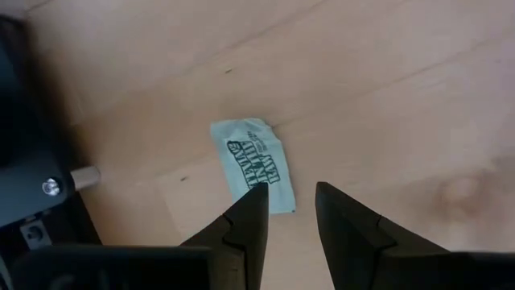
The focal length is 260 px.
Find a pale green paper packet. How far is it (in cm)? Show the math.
Pixel: (249, 146)
Edge pixels: (226, 175), (284, 158)
Size in the image = sqrt((284 - 226)^2 + (175 - 158)^2) = 60 px
True size: about 3.5 cm
Distance = focal length * true size / size in the image = 260 * 3.5 / 60 = 15.2 cm
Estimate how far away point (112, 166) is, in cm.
16.1
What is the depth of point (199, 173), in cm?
15.2
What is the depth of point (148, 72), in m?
0.15
